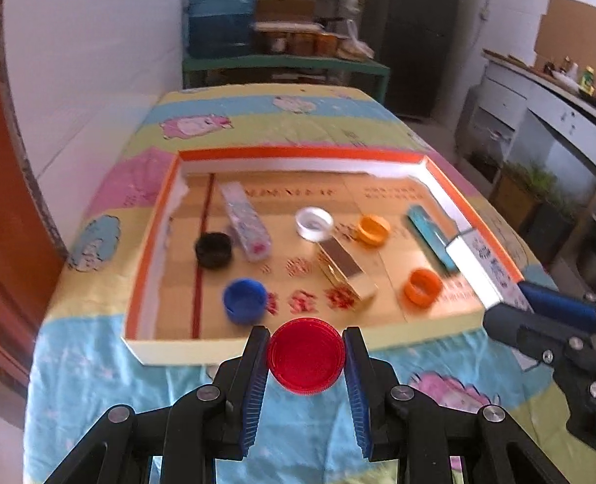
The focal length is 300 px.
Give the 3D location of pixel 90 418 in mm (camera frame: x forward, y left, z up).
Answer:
(131, 130, -106)

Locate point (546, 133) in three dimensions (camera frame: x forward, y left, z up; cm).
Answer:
(106.7, -123.2, 56.9)

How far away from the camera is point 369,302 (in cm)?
21.0

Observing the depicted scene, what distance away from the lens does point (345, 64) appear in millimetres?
1030

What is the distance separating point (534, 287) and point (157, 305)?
0.779 ft

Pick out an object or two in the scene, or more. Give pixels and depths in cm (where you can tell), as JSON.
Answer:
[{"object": "black cap", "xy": [214, 250], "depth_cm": 22.5}, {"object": "orange-rimmed box", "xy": [152, 259], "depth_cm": 20.9}, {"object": "clear case", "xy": [246, 226]}, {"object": "water jug", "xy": [221, 10]}, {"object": "cartoon-print cloth", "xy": [294, 474], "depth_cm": 12.8}, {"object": "dark fridge", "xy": [412, 22], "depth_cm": 163.6}]

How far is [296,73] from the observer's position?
174.2 cm

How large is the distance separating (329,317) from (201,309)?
0.089 m

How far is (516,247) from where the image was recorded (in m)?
0.290

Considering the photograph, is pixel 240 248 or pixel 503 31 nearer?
pixel 240 248

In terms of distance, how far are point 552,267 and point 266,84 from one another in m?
1.308

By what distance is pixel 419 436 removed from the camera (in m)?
0.058

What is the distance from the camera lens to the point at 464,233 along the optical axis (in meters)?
0.138

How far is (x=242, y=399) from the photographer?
7.6cm

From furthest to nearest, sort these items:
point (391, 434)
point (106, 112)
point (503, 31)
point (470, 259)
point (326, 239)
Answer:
point (503, 31), point (106, 112), point (326, 239), point (470, 259), point (391, 434)

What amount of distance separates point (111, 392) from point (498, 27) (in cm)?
257.0

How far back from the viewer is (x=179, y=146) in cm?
38.6
